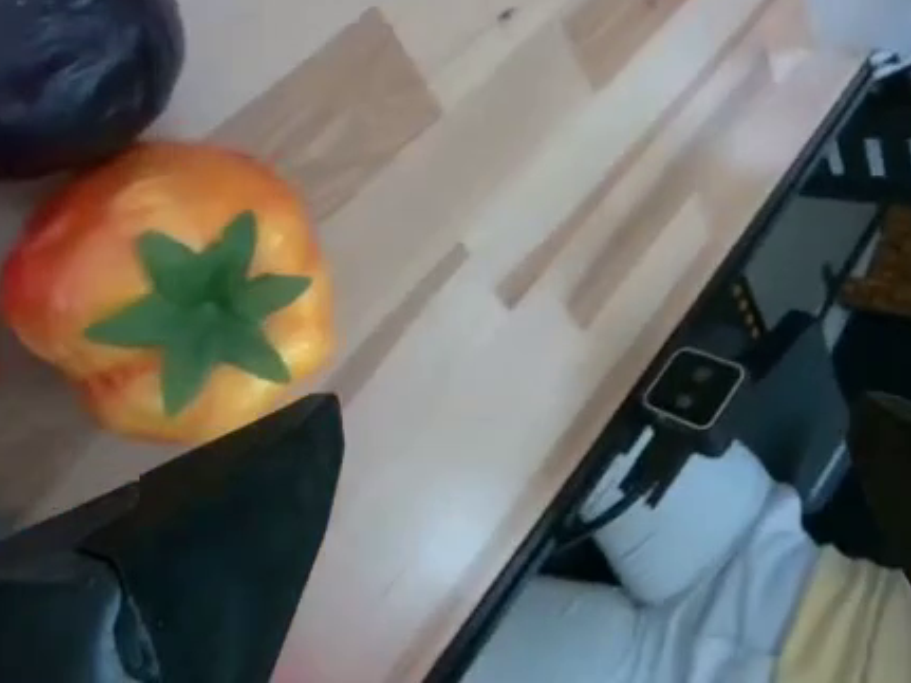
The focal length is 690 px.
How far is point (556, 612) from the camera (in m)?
0.781
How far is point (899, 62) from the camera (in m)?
0.519
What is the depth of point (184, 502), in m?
0.070
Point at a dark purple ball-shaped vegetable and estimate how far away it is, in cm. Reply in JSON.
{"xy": [17, 39], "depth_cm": 13.1}
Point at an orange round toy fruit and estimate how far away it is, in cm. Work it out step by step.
Location: (170, 280)
Edges: (77, 384), (288, 188)
Span in pixels = sqrt((288 - 77)^2 + (384 - 188)^2) = 288 px
Real span ≈ 6.8 cm
Depth = focal length * real span / span in pixels = 690 * 6.8 / 288 = 16.3 cm
